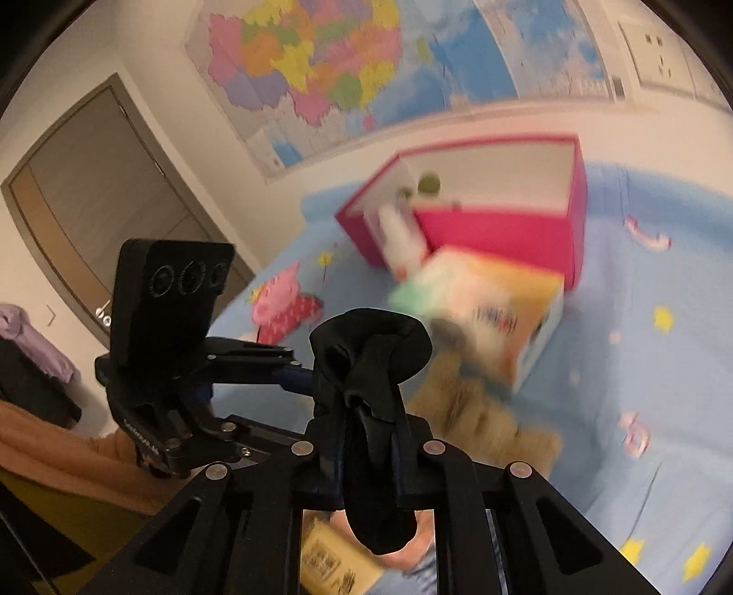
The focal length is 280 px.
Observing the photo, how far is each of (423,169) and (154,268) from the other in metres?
0.415

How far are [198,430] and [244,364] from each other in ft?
0.272

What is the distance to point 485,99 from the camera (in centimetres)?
27.3

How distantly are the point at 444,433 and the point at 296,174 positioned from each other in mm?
740

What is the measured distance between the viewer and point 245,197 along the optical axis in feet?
3.181

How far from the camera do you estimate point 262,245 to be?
1272 millimetres

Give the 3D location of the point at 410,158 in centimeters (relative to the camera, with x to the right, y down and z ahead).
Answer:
(6.6, -26.2, 39.6)

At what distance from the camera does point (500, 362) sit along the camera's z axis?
17.4cm

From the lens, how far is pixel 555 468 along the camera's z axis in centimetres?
13.9

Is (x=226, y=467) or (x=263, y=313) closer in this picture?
(x=226, y=467)

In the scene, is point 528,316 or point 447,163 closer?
point 528,316

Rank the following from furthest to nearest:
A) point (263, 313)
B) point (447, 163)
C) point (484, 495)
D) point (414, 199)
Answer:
point (263, 313) → point (447, 163) → point (414, 199) → point (484, 495)

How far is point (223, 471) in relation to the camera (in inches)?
2.57

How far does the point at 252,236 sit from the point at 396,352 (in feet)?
4.488

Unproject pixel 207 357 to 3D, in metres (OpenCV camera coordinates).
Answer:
(-0.111, 0.025, 0.170)

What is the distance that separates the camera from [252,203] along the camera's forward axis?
3.240 ft

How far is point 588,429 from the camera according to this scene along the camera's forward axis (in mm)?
142
